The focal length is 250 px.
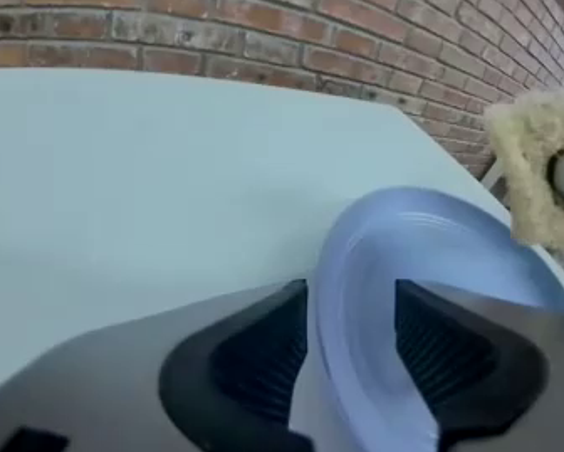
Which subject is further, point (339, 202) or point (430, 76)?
point (430, 76)

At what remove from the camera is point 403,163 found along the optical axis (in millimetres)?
326

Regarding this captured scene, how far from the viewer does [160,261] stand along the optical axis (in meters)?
0.178

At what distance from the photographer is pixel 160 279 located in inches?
6.74

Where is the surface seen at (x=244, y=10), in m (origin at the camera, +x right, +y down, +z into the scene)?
(-0.092, -0.381, 0.368)

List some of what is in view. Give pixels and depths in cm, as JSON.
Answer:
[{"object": "plate", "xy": [427, 247], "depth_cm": 21.1}, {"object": "sponge", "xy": [536, 162], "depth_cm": 8.3}]

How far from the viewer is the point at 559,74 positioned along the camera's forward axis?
59.4cm

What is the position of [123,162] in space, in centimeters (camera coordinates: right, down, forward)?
(-14.9, -5.1, 22.4)

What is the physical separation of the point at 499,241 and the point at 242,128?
0.324 m

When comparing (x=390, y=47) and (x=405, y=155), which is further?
(x=390, y=47)

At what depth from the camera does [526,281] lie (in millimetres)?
186

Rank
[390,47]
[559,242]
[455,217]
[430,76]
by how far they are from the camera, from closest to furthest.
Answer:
[559,242]
[455,217]
[390,47]
[430,76]

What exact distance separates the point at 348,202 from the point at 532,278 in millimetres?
209

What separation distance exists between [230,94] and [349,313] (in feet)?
1.106

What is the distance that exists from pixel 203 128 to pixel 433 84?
0.655 metres

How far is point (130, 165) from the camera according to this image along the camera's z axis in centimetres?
22.4

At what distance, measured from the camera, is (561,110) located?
0.065 metres

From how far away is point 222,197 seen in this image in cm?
22.7
